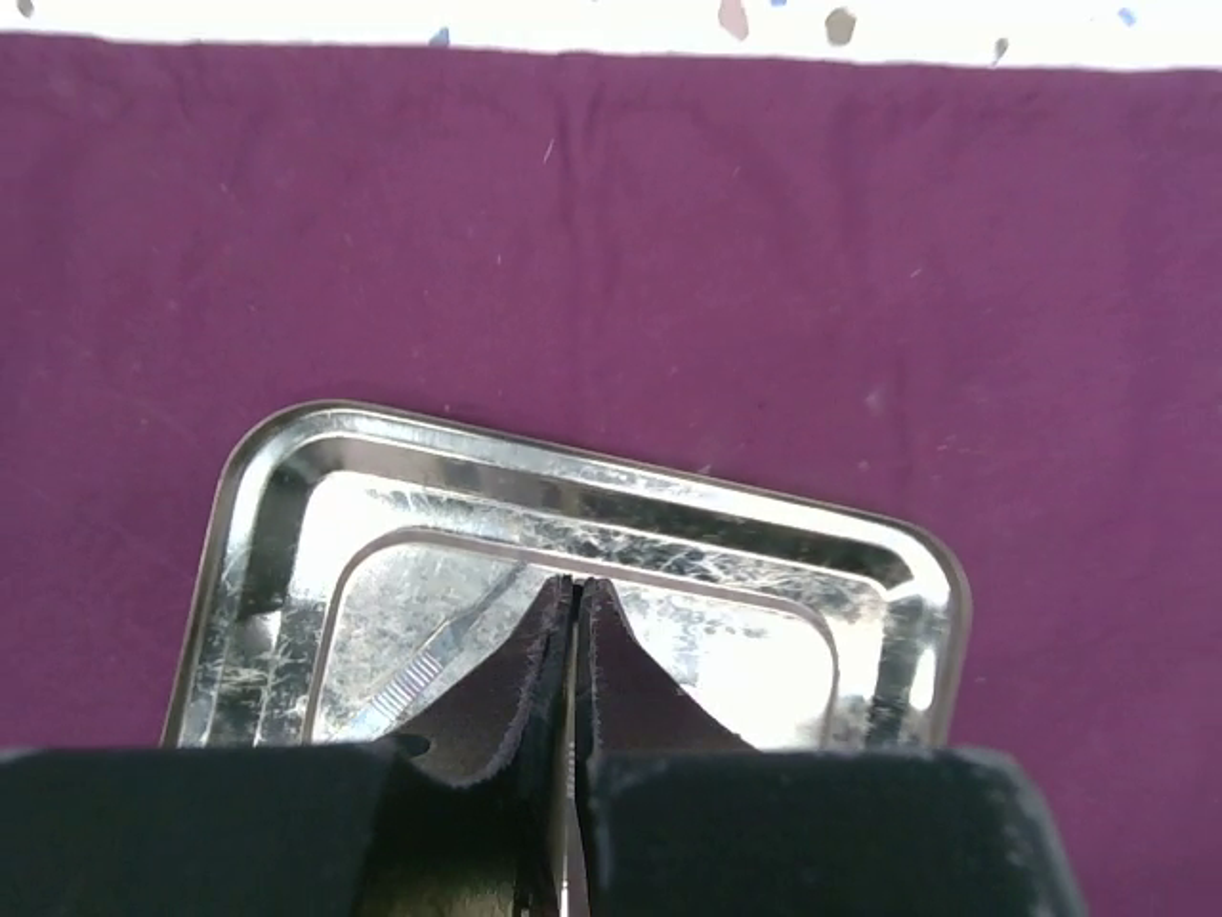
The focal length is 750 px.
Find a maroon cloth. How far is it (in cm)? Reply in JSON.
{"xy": [913, 295], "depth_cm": 26.6}
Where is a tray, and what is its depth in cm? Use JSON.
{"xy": [371, 526], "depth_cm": 23.5}
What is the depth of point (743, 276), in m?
0.256
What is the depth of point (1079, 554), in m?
0.277
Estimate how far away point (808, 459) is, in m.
0.259
